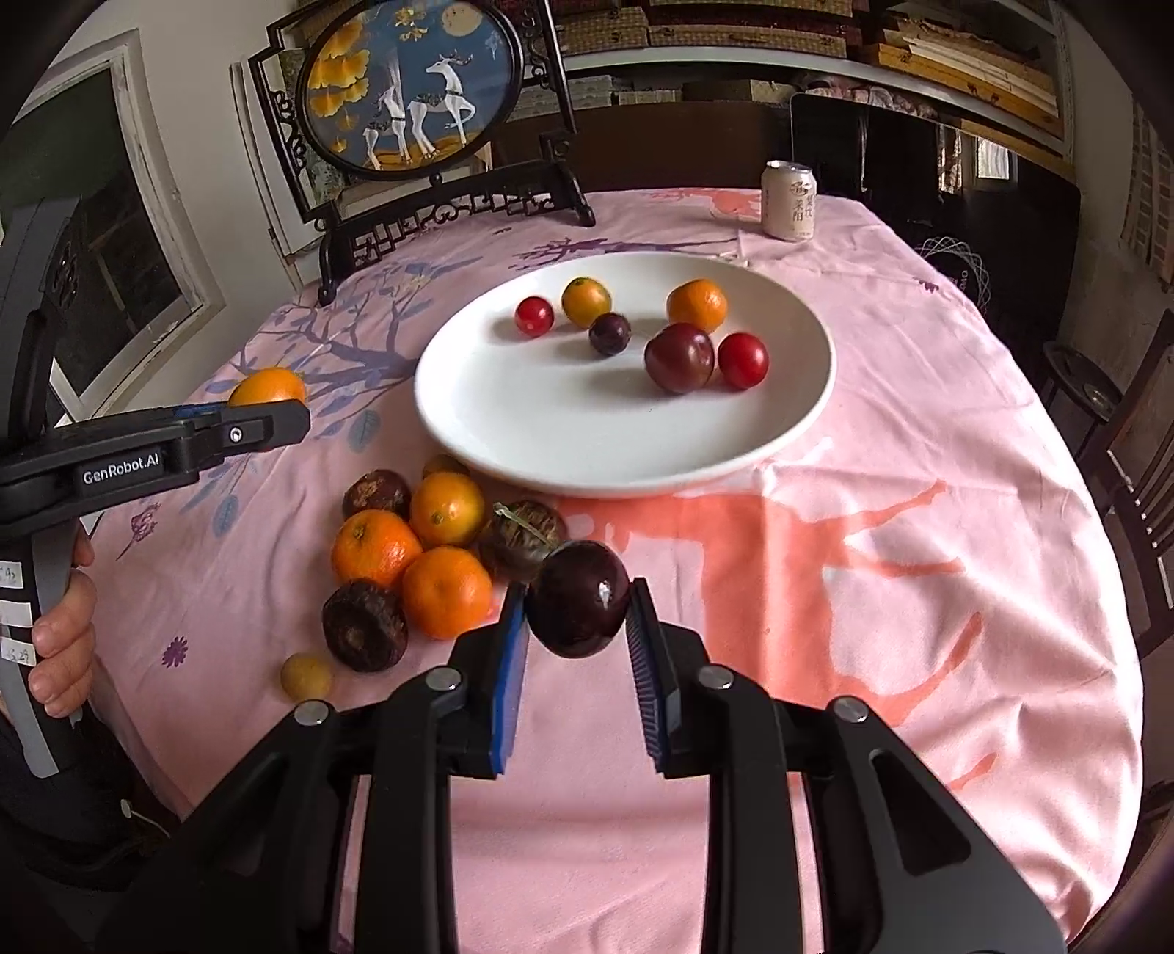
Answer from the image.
Which side of the red tomato at pixel column 743, row 359 is the inner side, facing the small yellow fruit at pixel column 307, row 677, in the image, left or right?
1. right
2. left
Answer:
2. left
If the small yellow fruit at pixel column 307, row 677 had been mistakenly moved to exactly where the red tomato at pixel column 743, row 359 is, which way would it need to go back in the image, right or left?
1. left
2. right
Answer:
1. left
Suppose scene points in front of the lens get negative z values. Which object's z is the maximum of the two, the dark purple plum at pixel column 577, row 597 or the red tomato at pixel column 743, row 359?
1. the red tomato
2. the dark purple plum
Answer:
2. the dark purple plum
